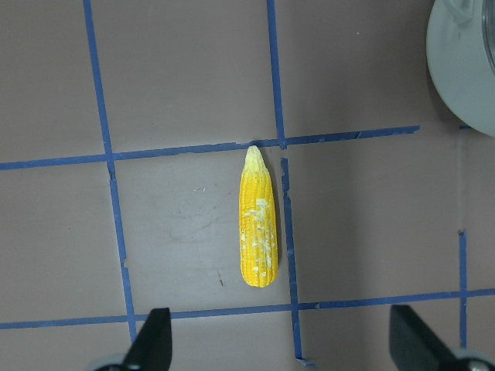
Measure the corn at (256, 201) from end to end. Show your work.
True size ≈ 17.9 cm
Edge pixels: (254, 146), (260, 286)
Size in pixels = √((260 − 254)² + (286 − 146)²) = 140 px
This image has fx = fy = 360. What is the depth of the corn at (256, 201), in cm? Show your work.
Distance from the camera = focal length × true size ÷ size in pixels = 360 × 17.9 ÷ 140 = 46.0 cm
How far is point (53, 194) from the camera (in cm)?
49.7
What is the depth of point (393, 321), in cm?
14.0
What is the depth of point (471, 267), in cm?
49.7
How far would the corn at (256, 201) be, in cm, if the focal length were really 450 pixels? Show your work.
Distance from the camera = focal length × true size ÷ size in pixels = 450 × 17.9 ÷ 140 = 57.5 cm
